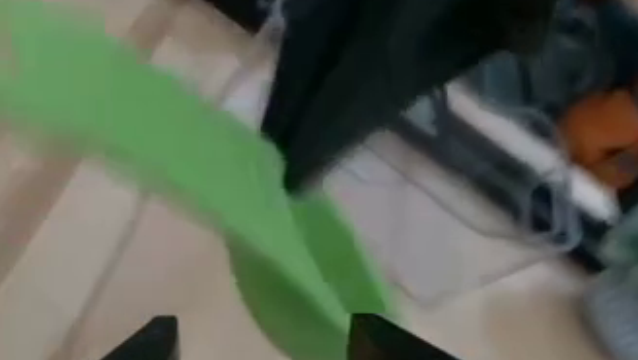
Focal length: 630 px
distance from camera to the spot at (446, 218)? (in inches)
It's roughly 22.5 inches from the lens.

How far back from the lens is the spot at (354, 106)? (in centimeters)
It's 15.1 centimeters away.

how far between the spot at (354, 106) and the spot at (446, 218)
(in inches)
The distance is about 17.1 inches.

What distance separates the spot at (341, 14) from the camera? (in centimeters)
The spot at (341, 14) sits about 14.8 centimeters away.

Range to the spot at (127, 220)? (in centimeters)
Somewhere near 35.6 centimeters.

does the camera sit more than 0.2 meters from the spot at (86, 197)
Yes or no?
Yes.

